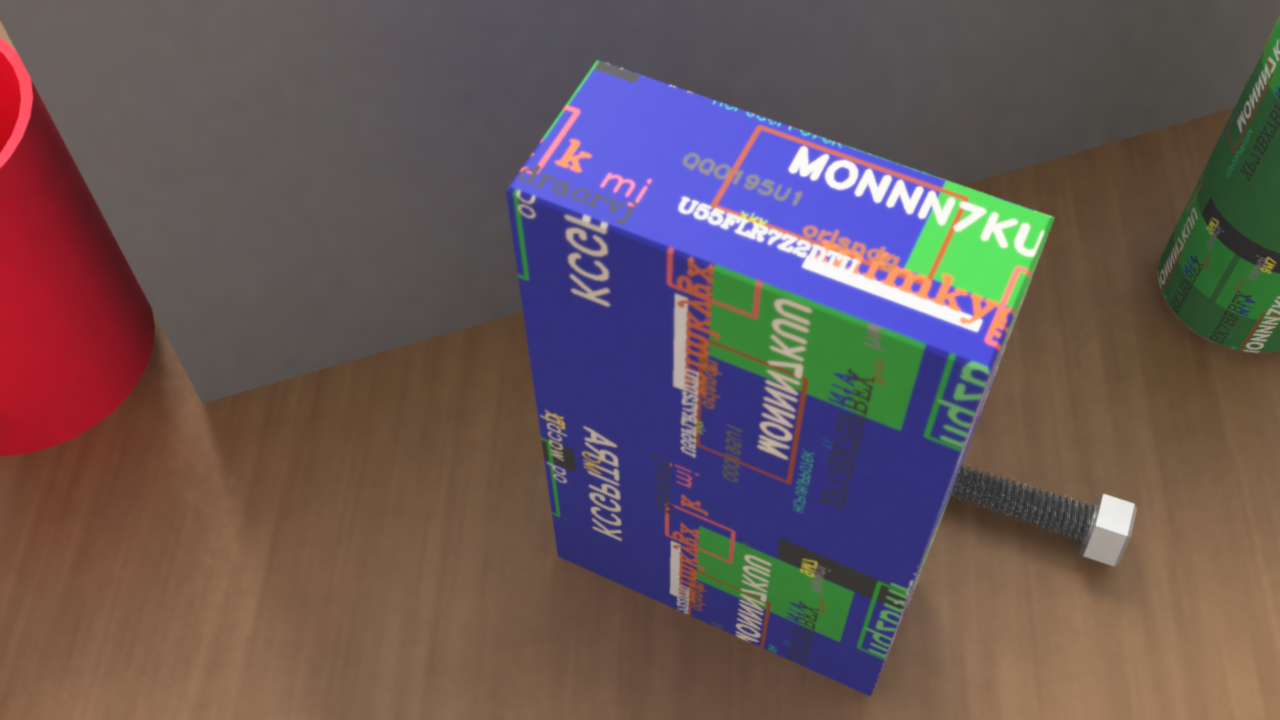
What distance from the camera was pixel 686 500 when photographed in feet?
1.116

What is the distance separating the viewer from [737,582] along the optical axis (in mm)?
364

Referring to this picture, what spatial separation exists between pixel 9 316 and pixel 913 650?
0.268m

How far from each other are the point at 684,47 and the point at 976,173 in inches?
5.71

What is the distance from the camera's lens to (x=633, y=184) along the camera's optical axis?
0.269m

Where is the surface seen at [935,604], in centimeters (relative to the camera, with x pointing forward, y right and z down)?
(39.9, 8.5, 7.0)

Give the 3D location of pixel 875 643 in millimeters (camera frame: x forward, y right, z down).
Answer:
(355, 60, 72)

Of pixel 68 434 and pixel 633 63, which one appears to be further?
pixel 68 434

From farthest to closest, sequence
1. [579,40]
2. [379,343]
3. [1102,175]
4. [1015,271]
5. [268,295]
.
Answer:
[1102,175], [379,343], [268,295], [579,40], [1015,271]

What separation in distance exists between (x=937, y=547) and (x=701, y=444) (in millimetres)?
125

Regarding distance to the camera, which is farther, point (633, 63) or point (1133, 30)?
point (1133, 30)

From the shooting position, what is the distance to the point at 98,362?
0.421 m

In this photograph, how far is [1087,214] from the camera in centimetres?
47.7

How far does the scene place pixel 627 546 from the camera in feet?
1.243

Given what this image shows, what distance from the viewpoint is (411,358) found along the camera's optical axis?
0.448 meters

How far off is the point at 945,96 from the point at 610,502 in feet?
0.584

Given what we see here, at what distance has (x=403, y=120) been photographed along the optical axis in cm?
37.0
